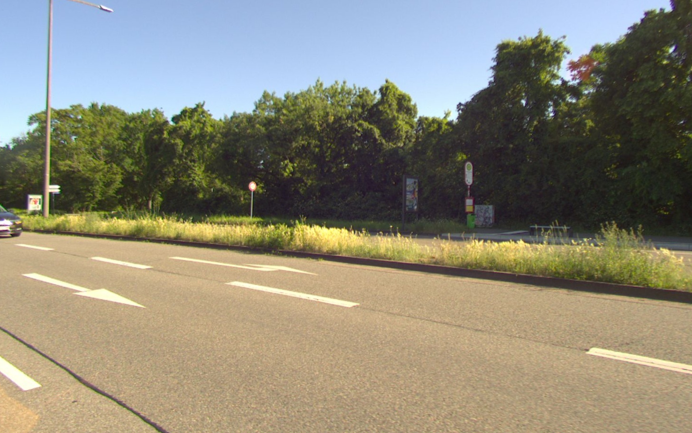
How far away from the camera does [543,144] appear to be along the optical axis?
92.8 feet

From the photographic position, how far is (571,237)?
25.7m

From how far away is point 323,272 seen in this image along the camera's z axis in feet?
37.8

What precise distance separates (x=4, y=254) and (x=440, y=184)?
23.1 metres

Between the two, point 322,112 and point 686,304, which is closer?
point 686,304

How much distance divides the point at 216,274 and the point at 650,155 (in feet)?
72.3

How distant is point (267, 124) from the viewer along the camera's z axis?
3826 cm

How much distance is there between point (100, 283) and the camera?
406 inches

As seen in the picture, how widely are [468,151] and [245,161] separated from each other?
1953cm

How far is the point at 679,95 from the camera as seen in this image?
21968 mm

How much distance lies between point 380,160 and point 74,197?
5146cm

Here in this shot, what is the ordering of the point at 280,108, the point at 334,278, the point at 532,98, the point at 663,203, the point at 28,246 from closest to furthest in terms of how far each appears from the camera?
1. the point at 334,278
2. the point at 28,246
3. the point at 663,203
4. the point at 532,98
5. the point at 280,108

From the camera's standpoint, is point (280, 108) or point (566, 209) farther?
point (280, 108)

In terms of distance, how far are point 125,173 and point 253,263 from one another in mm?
58750

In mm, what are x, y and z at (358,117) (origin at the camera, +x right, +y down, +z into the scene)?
(1029, -7791, 37992)

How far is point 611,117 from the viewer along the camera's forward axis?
2749 centimetres

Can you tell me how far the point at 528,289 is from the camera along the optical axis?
8395 mm

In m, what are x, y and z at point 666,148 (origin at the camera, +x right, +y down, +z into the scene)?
(15.37, -3.19, 22.43)

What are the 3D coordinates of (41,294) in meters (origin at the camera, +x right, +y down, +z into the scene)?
(-5.75, 1.42, 9.07)

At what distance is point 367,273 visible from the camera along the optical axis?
35.1 feet

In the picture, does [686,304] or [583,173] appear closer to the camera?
[686,304]

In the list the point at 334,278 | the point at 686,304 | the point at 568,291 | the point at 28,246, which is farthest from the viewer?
the point at 28,246

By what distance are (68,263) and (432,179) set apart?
2256 centimetres
